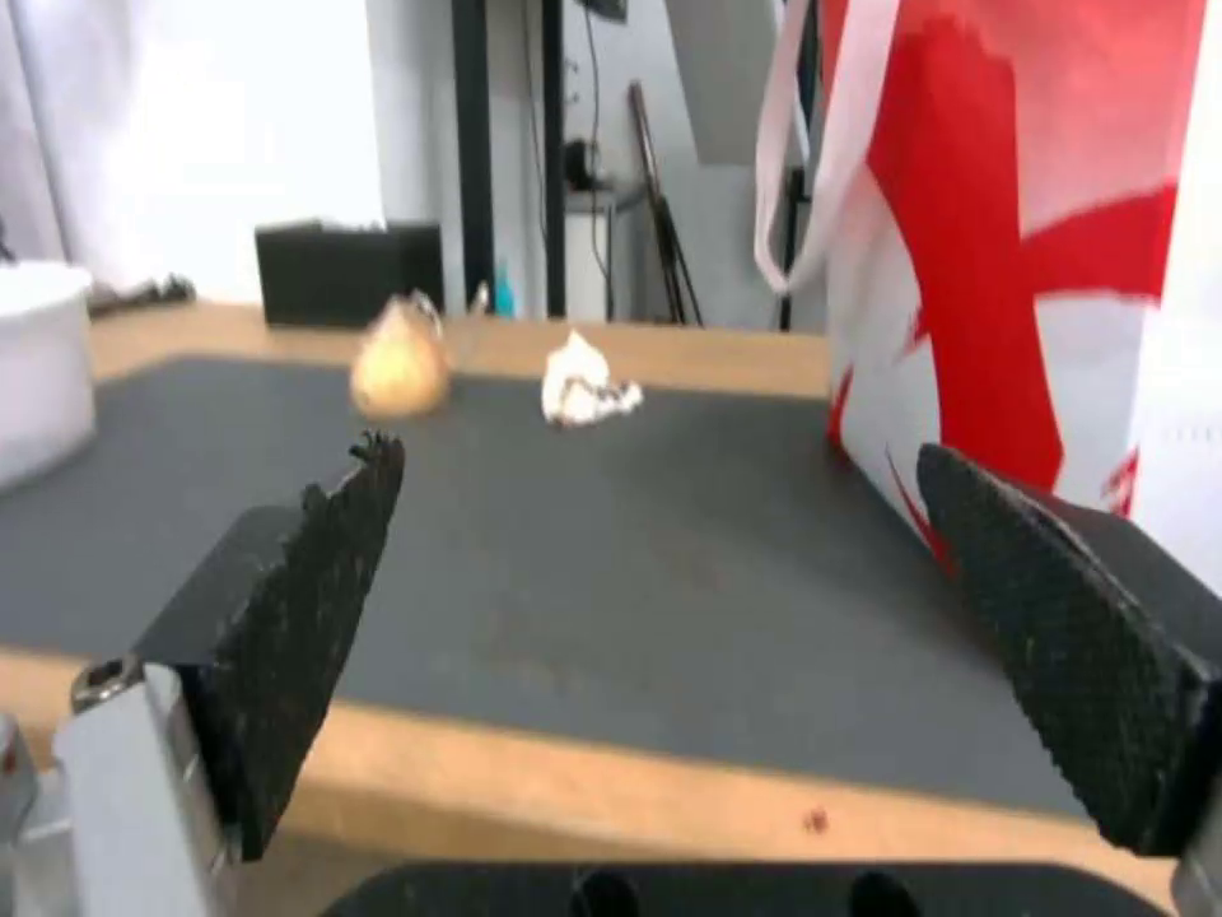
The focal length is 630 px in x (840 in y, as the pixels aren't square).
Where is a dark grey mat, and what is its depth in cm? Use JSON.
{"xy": [611, 562], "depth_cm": 37.3}
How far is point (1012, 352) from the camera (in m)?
0.26
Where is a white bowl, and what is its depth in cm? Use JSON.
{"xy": [38, 363], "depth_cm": 41.9}
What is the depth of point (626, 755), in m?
0.26
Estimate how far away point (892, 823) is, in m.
0.24
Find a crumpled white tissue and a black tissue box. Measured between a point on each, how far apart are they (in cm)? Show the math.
Crumpled white tissue: pixel (583, 383), depth ≈ 55.5 cm
Black tissue box: pixel (344, 273), depth ≈ 78.3 cm
Difference across the image ≈ 33.5 cm
Depth difference = 78.3 − 55.5 = 22.8 cm
Straight-line distance = √(difference across the image² + depth difference²) = √(33.5² + 22.8²) = 40.5 cm
